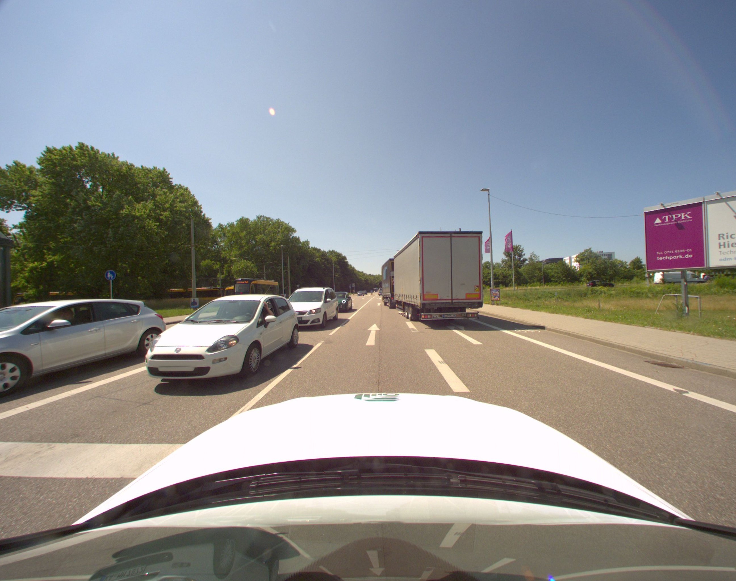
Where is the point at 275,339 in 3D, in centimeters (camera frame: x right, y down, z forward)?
(-218, 112, 613)

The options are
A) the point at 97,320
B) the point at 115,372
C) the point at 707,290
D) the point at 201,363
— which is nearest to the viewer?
the point at 201,363

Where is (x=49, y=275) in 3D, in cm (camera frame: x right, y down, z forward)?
(-4079, -164, 3474)

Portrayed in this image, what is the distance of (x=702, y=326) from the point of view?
7.88m

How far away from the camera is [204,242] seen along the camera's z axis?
4106 cm

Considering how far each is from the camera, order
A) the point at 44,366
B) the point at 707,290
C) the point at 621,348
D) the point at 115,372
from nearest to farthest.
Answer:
1. the point at 44,366
2. the point at 115,372
3. the point at 621,348
4. the point at 707,290

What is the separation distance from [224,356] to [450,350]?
498 cm

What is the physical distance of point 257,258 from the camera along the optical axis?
71042 millimetres

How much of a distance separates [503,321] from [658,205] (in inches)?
554

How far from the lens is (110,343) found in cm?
597

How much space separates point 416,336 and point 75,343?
26.5 ft

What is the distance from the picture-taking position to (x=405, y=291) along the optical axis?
44.5 feet

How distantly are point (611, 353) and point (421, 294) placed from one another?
555cm

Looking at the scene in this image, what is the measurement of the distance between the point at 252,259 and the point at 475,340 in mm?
71204

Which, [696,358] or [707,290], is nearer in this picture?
[696,358]

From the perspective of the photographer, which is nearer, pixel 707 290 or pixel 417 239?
pixel 417 239

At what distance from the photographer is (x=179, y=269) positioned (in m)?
37.1

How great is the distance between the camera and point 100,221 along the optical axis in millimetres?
29296

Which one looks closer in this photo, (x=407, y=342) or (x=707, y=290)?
(x=407, y=342)

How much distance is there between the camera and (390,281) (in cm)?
1965

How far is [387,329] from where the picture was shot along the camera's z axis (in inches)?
419

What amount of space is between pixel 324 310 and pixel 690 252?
21.2 meters

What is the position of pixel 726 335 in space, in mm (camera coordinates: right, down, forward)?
(8841, 1155, 6888)
